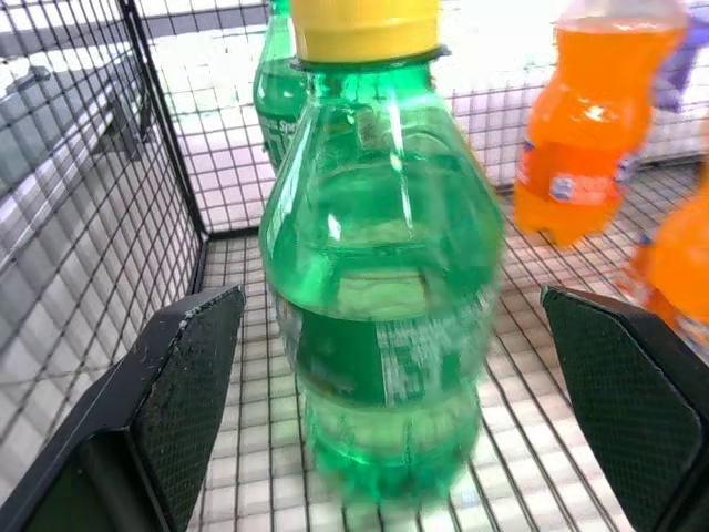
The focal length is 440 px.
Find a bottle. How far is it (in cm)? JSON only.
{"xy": [589, 119], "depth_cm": 24.6}
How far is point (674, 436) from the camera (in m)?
0.061
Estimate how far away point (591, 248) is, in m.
0.310
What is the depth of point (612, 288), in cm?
27.5
